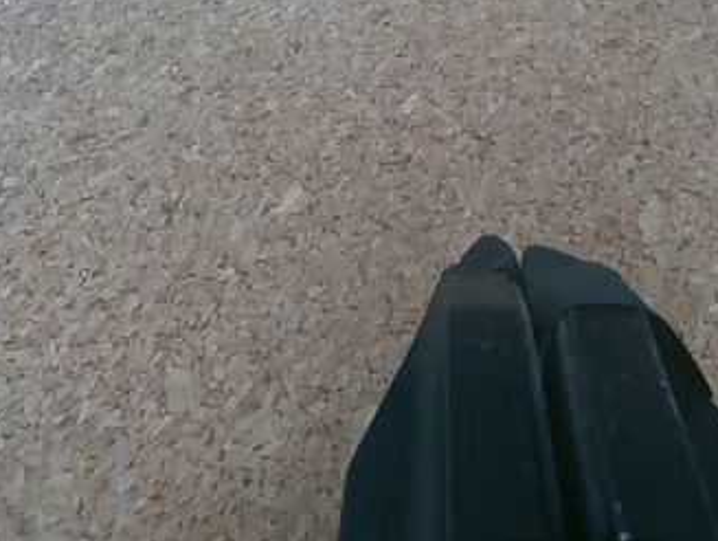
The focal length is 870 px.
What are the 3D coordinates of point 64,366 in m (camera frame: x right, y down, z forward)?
(-0.035, 0.011, 0.107)

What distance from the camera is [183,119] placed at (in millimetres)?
133

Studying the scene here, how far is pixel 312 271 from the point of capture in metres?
0.113

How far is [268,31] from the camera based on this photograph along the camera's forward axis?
14.5 centimetres

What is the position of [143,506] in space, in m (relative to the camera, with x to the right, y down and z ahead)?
(-0.022, 0.025, 0.096)

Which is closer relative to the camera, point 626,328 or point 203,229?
point 626,328

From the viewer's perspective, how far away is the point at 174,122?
0.436 feet

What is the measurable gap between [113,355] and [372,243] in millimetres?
35

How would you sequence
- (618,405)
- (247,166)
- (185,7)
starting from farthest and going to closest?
(185,7) → (247,166) → (618,405)

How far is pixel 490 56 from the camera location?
0.448 ft

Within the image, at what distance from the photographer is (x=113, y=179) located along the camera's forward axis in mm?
126

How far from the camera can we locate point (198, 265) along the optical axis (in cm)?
11.5

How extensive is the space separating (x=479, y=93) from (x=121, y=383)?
0.067 meters

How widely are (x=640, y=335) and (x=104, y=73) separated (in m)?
0.100

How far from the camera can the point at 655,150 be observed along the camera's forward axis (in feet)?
0.394

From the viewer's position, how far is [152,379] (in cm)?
10.5

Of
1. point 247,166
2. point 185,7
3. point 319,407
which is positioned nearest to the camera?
point 319,407

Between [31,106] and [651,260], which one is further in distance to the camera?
[31,106]

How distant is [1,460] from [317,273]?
0.041 metres

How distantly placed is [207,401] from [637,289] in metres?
0.054

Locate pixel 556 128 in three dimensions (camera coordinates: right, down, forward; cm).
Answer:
(2.9, -2.1, 12.5)

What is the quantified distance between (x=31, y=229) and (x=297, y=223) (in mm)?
36
